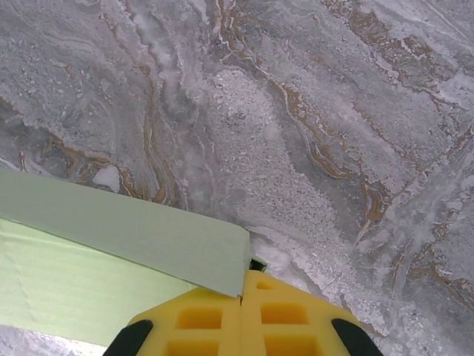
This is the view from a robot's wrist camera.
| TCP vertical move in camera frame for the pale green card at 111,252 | up |
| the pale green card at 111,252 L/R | left |
